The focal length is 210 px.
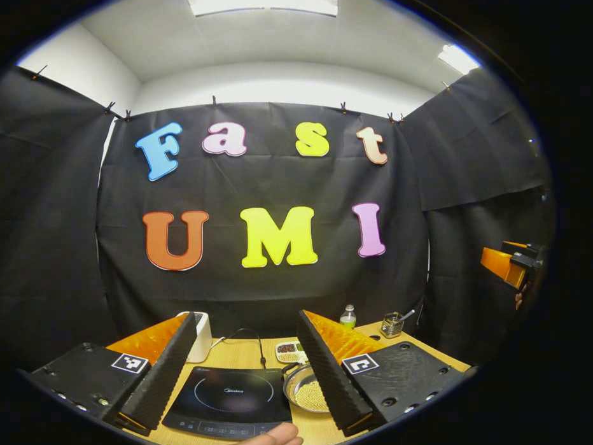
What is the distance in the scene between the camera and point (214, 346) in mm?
605

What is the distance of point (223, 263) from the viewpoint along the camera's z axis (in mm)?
830

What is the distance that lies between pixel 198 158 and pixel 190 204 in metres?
0.279

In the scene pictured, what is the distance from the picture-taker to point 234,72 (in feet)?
4.582

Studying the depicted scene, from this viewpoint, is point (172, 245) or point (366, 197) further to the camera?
point (366, 197)

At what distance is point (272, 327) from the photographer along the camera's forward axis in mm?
819

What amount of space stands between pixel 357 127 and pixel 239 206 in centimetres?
91.4

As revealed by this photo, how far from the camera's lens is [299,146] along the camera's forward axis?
1.018 meters

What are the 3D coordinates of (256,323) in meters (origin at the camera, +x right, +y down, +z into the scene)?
(-0.161, 0.518, 0.805)

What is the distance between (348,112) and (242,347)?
156.1 centimetres

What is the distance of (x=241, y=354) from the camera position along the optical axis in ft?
1.881

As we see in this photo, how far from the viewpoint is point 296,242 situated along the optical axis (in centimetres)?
92.1

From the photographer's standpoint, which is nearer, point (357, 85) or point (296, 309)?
point (296, 309)

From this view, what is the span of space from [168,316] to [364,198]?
114.4 centimetres

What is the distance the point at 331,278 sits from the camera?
90.4 cm

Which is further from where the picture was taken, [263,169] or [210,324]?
[263,169]

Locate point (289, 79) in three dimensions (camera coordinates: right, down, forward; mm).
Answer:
(29, -1414, 1364)

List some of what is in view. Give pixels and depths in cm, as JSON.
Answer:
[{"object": "light wooden bench", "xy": [245, 354], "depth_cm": 57.6}]
